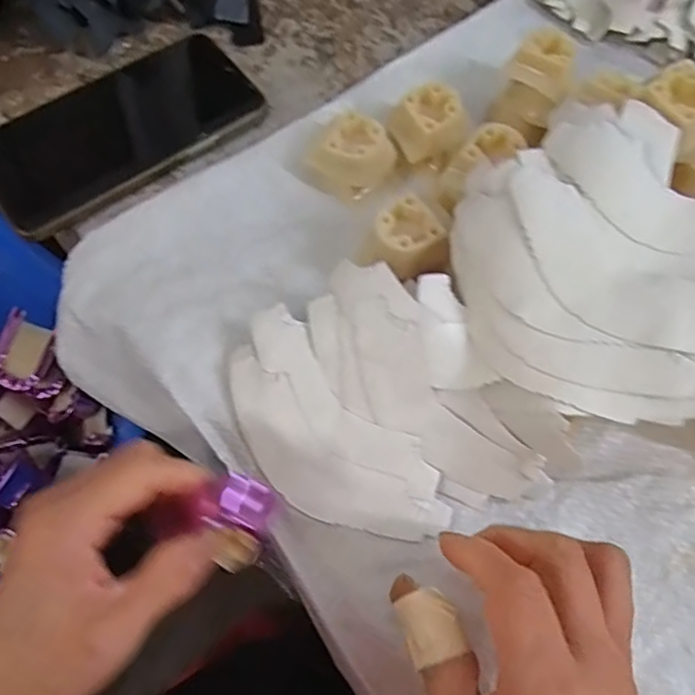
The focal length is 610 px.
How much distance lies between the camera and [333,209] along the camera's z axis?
355 millimetres

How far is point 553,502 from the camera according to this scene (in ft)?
0.98

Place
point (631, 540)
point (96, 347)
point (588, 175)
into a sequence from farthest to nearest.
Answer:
point (96, 347) > point (631, 540) > point (588, 175)

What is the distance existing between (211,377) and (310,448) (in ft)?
0.21

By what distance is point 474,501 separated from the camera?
0.29 meters

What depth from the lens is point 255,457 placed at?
294mm

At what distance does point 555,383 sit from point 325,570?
0.446ft

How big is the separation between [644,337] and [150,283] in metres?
0.24

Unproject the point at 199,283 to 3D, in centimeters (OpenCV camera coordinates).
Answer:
(-8.0, -3.4, 32.9)

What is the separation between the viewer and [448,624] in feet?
0.70

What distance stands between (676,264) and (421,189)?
0.499 ft

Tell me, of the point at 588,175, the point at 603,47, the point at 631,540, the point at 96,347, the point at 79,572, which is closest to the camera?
the point at 79,572

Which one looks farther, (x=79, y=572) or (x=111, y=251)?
(x=111, y=251)

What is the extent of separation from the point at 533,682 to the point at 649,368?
0.13 metres

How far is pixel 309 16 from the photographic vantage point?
1.373 feet

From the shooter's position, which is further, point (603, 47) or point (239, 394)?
point (603, 47)

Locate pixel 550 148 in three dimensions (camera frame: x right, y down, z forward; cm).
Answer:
(9.3, -9.1, 28.0)

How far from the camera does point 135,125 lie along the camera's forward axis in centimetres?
40.3

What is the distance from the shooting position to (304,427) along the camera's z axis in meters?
0.29

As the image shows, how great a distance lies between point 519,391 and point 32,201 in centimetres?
29.7

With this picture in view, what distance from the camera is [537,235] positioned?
26.2 centimetres

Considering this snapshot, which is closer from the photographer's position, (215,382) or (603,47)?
(215,382)

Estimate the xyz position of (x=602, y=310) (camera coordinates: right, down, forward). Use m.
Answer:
(0.105, -0.015, 0.253)
